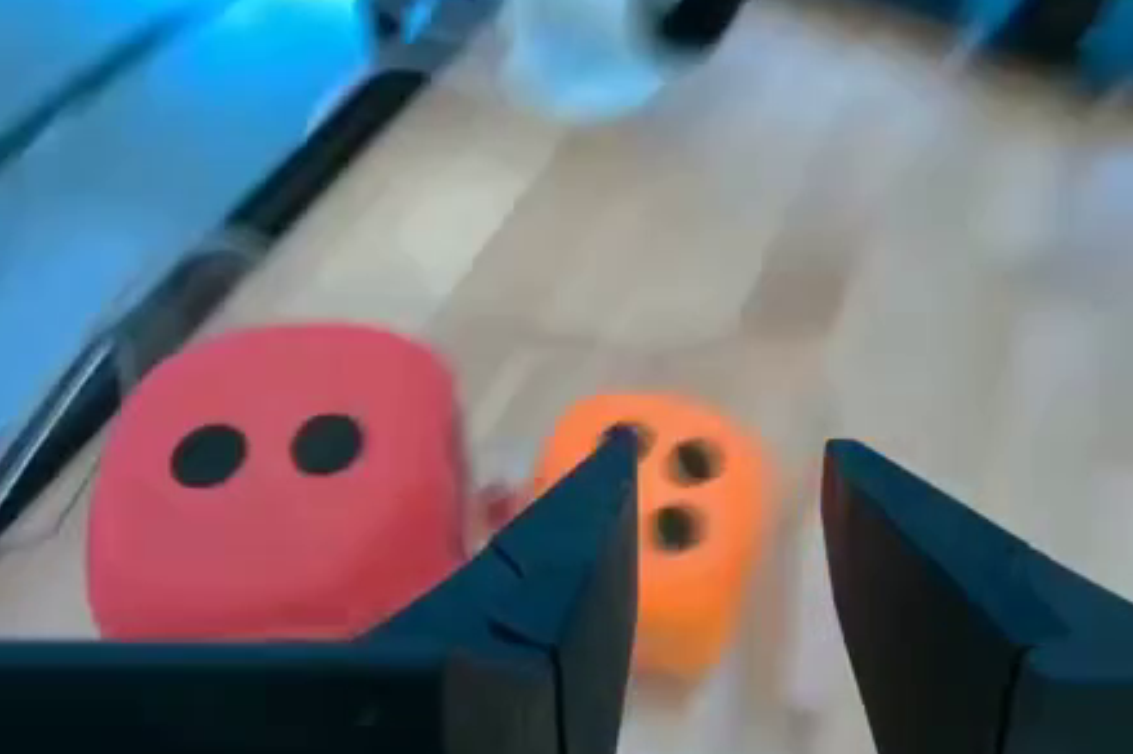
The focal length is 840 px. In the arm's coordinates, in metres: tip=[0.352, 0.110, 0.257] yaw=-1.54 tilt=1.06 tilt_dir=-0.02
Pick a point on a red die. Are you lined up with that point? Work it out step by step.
Red die: at (277, 517)
Where the gripper would land, going straight down: below the image
Error right in the image ~ -0.092 m
Error up in the image ~ 0.040 m
Image right, in the arm's axes = (cos(yaw), sin(yaw)) = (cos(-1.54), sin(-1.54)) = (0.031, -1.000)
Image up, in the arm's axes = (-sin(yaw), cos(yaw)) = (1.000, 0.031)
Move = error right * image right + error up * image up = -0.092 * (0.031, -1.000) + 0.040 * (1.000, 0.031) = (0.037, 0.093) m
Goal = tip + move = (0.352, 0.110) + (0.037, 0.093) = (0.389, 0.203) m
Distance to move = sqrt(0.037**2 + 0.093**2) = 0.100 m
Lined up (within 0.02 m)? 0.100 >= 0.02, so no
